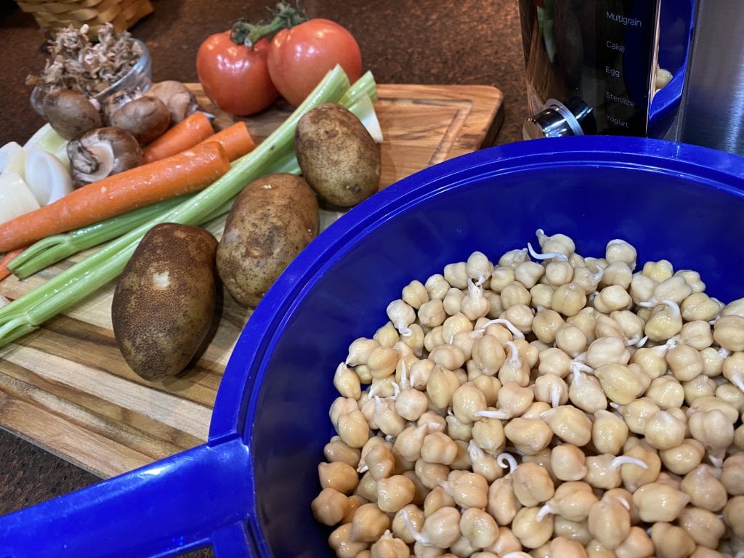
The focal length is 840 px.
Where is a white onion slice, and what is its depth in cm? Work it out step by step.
Location: (46, 176)
Edge pixels: (31, 149), (58, 198)
Size in pixels = √((58 - 31)² + (198 - 149)²) = 56 px
True size ≈ 4.2 cm
Depth = focal length × true size / size in pixels = 840 × 4.2 / 56 = 63.0 cm
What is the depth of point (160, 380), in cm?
51.1
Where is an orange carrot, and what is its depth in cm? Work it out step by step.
Location: (179, 137)
Edge pixels: (144, 157), (209, 121)
Size in pixels = √((209 - 144)² + (157 - 121)²) = 74 px
True size ≈ 5.7 cm
Depth = focal length × true size / size in pixels = 840 × 5.7 / 74 = 64.7 cm
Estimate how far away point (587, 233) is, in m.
0.465
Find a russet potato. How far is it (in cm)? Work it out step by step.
Location: (166, 299)
Edge pixels: (145, 378), (185, 224)
Size in pixels = √((185 - 145)² + (378 - 224)²) = 159 px
True size ≈ 9.5 cm
Depth = focal length × true size / size in pixels = 840 × 9.5 / 159 = 50.2 cm
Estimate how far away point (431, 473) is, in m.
0.419
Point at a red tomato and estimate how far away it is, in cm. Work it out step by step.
Location: (311, 57)
Edge pixels: (269, 74), (354, 38)
Size in pixels = √((354 - 269)² + (74 - 38)²) = 92 px
True size ≈ 6.9 cm
Depth = focal length × true size / size in pixels = 840 × 6.9 / 92 = 63.0 cm
